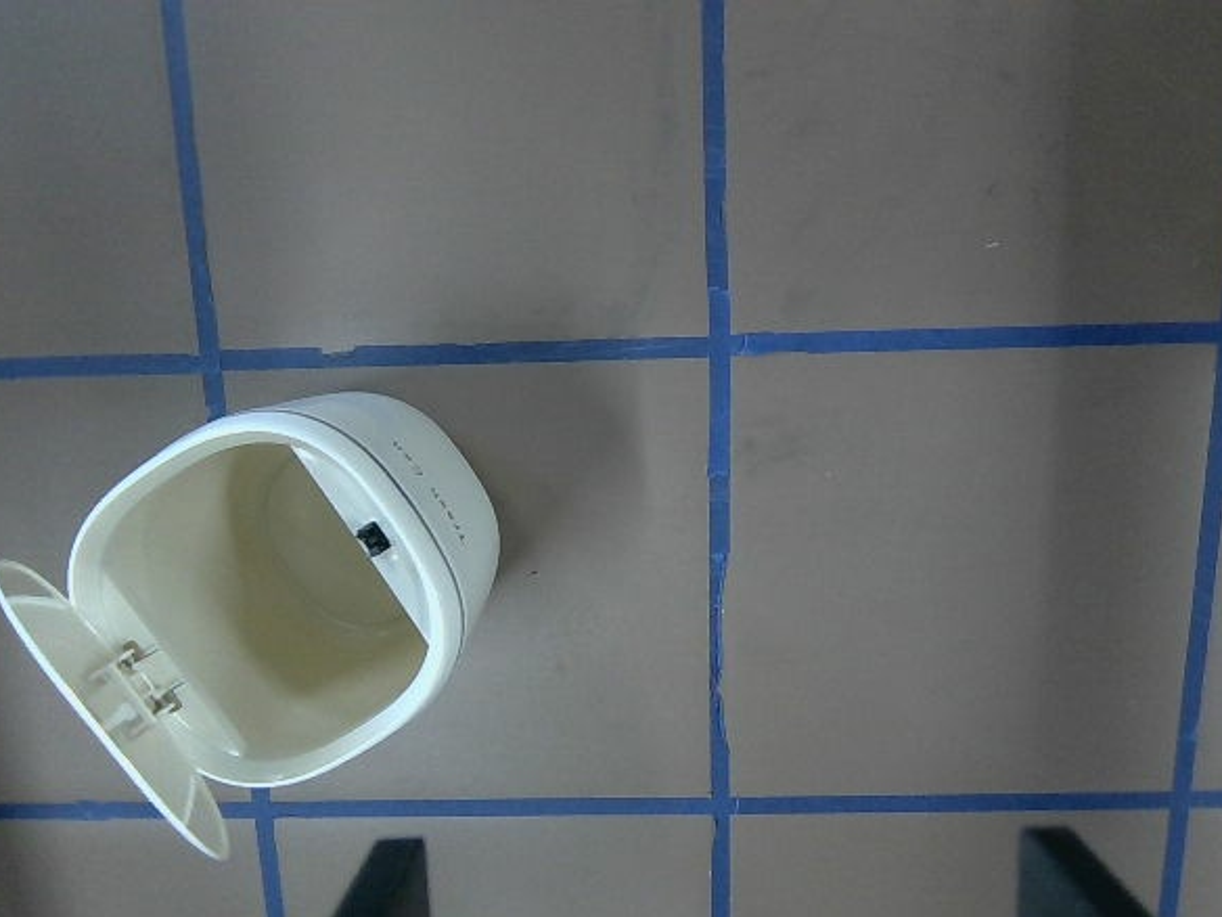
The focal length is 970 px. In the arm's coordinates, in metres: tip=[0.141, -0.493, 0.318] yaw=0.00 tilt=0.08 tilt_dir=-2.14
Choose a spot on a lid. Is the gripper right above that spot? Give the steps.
Lid: at (99, 681)
Spot straight below the gripper: (698, 520)
Error right in the picture ≈ -0.209 m
Error up in the picture ≈ -0.028 m
Picture right, in the arm's axes = (cos(yaw), sin(yaw)) = (cos(0.00), sin(0.00)) = (1.000, 0.000)
Picture up, in the arm's axes = (-sin(yaw), cos(yaw)) = (0.000, 1.000)
Move = error right × picture right + error up × picture up = -0.209 × (1.000, 0.000) + (-0.028) × (0.000, 1.000) = (-0.209, -0.028) m
Target = tip + move = (0.141, -0.493) + (-0.209, -0.028) = (-0.068, -0.521) m
Length of the move = √((-0.209)² + (-0.028)²) = 0.211 m
Lined up (within 0.02 m)? 0.211 ≥ 0.02, so no
